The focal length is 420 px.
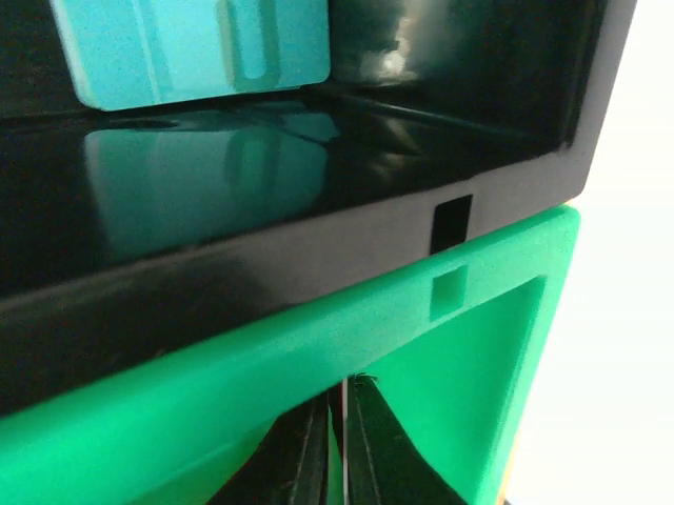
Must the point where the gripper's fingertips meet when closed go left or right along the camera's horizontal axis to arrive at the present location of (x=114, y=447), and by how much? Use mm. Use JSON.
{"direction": "left", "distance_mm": 19}

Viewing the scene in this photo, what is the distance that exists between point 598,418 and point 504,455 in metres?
0.298

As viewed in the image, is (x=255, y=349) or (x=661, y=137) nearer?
(x=255, y=349)

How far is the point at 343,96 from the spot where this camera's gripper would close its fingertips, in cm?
7.0

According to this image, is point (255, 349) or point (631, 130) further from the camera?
point (631, 130)

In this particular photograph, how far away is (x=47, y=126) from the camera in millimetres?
81

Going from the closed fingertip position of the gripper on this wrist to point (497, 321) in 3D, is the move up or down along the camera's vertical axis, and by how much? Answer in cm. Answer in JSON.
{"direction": "up", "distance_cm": 2.0}

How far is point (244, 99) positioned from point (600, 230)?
263 mm

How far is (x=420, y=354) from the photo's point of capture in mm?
100

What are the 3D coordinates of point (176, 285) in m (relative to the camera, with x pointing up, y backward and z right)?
(-0.003, -0.035, -0.013)

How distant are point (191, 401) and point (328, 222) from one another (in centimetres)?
2.1

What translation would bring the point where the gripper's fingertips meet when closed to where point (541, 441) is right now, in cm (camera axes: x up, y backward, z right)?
(-14.7, -29.0, 19.5)

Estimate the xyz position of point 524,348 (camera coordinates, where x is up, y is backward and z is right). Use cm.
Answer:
(-1.8, -7.6, 3.5)

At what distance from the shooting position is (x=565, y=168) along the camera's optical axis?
6.2 cm

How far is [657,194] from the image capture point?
0.773 ft

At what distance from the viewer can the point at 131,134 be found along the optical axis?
0.071 meters

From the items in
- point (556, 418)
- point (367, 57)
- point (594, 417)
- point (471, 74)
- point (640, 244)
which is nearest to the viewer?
point (471, 74)

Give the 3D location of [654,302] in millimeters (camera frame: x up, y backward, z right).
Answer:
(-33, -258, 202)

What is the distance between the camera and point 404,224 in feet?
0.153

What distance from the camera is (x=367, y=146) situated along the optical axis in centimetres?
6.0

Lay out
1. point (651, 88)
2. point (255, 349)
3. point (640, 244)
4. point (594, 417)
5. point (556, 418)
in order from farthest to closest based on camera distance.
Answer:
point (556, 418) > point (594, 417) > point (640, 244) > point (651, 88) > point (255, 349)

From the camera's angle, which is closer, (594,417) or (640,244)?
(640,244)

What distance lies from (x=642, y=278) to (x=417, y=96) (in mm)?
258

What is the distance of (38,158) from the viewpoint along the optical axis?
0.197ft

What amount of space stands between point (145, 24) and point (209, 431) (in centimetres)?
7.5

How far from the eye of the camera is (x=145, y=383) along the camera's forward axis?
3.5 centimetres

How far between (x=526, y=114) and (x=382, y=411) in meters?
0.054
